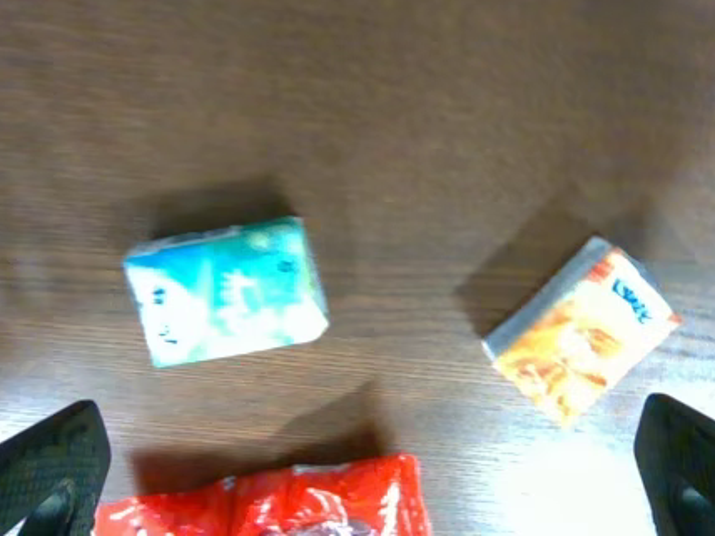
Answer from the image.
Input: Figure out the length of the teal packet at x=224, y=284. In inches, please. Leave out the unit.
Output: 3.0
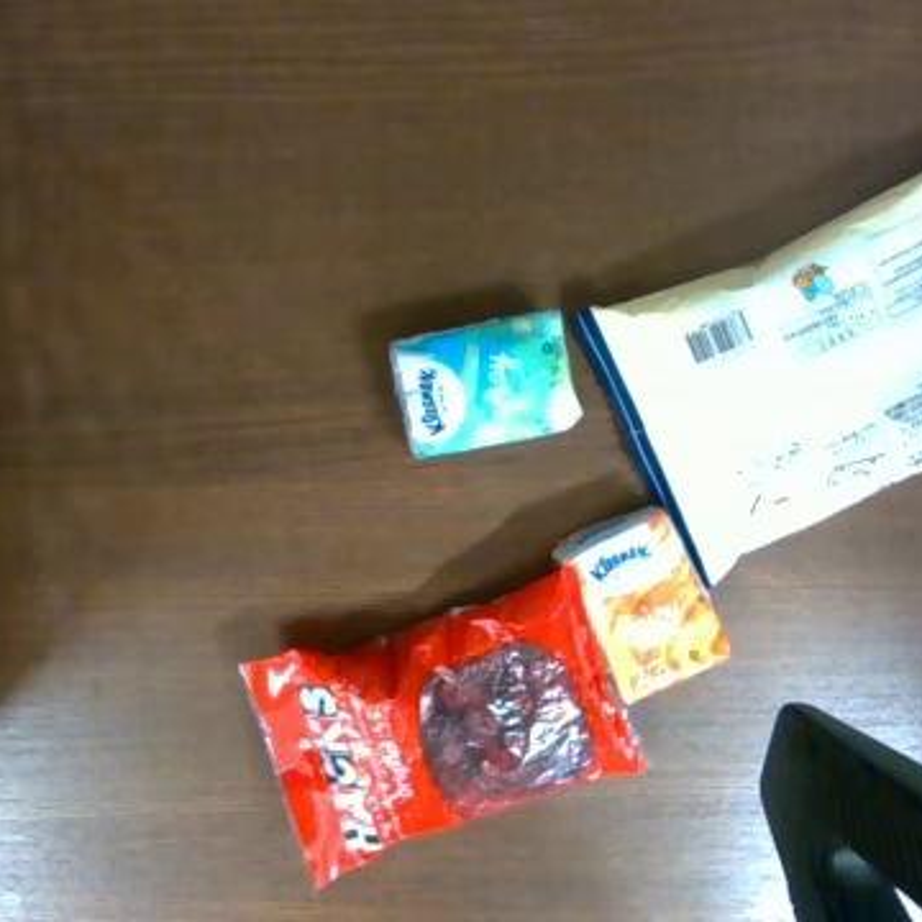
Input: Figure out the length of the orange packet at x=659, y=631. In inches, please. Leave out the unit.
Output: 3.1
